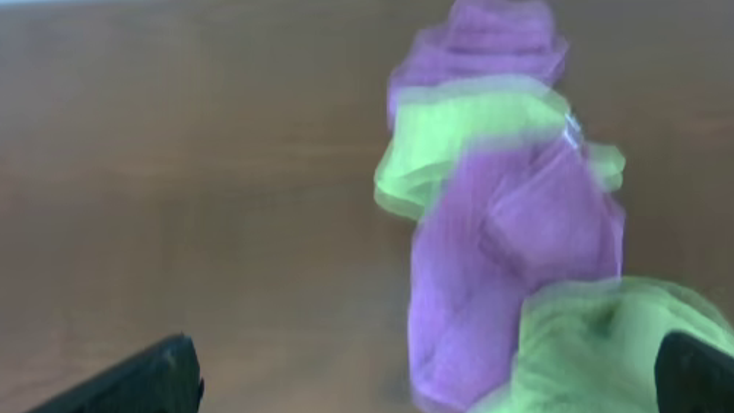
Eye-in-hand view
how far do the fingers have to go forward to get to the purple cloth at [520, 229]
A. 88.4 centimeters
B. 174.0 centimeters
C. 22.8 centimeters
D. 44.9 centimeters
C
Estimate how far the green cloth at [572, 412] sits to the left or right of the gripper tips.
A. 9.5 centimeters to the right
B. 9.5 centimeters to the left
A
Determine the axial distance between the fingertips and the green cloth at [572, 412].
A. 14.2 centimeters
B. 22.4 centimeters
C. 5.8 centimeters
D. 9.0 centimeters
A
Left or right of the claw is the purple cloth at [520, 229]?
A. right
B. left
A
